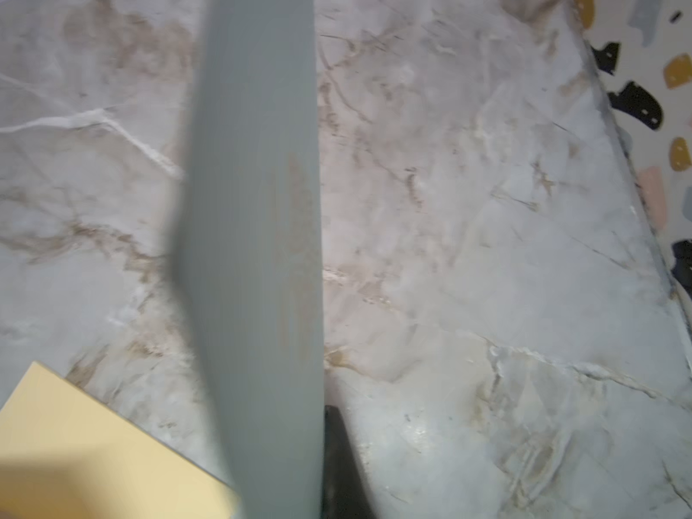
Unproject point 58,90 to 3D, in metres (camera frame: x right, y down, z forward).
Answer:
(-0.266, -0.145, 0.247)

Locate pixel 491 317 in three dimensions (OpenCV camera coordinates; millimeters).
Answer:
(119, 45, 251)

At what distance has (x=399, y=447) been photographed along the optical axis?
248mm

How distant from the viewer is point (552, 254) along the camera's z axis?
0.832ft

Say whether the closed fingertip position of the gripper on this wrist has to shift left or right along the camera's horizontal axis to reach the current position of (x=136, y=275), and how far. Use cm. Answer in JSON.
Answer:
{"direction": "left", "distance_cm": 18.1}

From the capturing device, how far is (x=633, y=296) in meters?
0.255

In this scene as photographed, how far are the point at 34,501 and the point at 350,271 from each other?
1.122 feet

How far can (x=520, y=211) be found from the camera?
253mm

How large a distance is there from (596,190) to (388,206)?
0.560 ft

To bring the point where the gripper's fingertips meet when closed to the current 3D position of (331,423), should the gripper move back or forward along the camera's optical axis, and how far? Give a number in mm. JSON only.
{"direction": "forward", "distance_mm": 141}

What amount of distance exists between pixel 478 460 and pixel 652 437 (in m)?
0.137

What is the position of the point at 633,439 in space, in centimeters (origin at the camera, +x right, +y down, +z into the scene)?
(22.8, 13.4, 25.2)

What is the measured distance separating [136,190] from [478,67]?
1.032 ft

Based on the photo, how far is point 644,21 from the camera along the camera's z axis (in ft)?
0.803

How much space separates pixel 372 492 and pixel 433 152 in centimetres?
27.2

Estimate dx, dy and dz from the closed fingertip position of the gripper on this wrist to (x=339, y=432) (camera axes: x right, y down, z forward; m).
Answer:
(0.000, 0.087, 0.153)

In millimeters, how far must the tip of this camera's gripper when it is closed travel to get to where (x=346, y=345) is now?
154

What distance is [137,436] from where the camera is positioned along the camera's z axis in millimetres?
244

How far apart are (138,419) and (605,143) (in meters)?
0.456

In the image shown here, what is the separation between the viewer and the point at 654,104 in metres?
0.253

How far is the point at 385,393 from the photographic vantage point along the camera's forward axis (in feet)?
0.814

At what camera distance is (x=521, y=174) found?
0.254m
